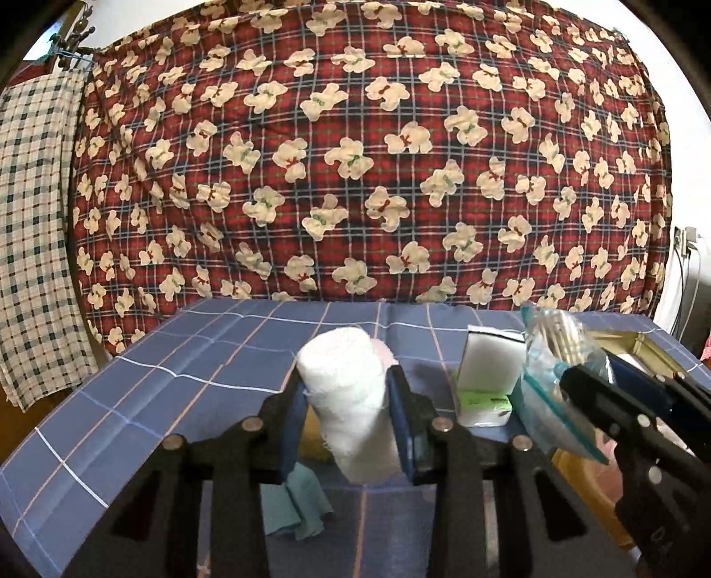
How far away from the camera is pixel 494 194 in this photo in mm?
392

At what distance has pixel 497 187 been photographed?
0.39 metres

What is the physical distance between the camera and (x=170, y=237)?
0.50 meters

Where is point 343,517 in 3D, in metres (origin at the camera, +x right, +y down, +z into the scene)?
(-0.003, 0.139, 0.138)

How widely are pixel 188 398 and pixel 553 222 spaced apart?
0.65 m

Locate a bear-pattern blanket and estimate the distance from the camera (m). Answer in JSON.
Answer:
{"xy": [356, 156], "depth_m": 0.384}

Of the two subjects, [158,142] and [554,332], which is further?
[158,142]

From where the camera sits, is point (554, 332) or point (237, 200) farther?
point (237, 200)

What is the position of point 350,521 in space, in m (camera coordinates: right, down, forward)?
(0.002, 0.141, 0.135)

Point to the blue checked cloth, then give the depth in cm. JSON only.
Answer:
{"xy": [178, 356], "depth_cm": 30.8}

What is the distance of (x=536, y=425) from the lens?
0.10m

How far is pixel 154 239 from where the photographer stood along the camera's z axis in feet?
1.67

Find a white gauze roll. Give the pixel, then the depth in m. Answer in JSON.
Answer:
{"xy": [351, 400], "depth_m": 0.100}

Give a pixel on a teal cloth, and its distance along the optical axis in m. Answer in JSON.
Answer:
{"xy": [302, 503], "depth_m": 0.128}

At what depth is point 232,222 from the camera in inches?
17.46

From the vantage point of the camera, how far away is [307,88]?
1.152 ft

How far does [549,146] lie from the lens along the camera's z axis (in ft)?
1.13

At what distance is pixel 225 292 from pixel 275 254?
0.16m

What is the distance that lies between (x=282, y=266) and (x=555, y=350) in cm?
44.3

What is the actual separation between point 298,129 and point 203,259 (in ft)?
1.06

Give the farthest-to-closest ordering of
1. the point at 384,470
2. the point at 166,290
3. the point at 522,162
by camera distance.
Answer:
1. the point at 166,290
2. the point at 522,162
3. the point at 384,470

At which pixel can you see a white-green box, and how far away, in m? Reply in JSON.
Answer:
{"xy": [487, 383], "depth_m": 0.214}
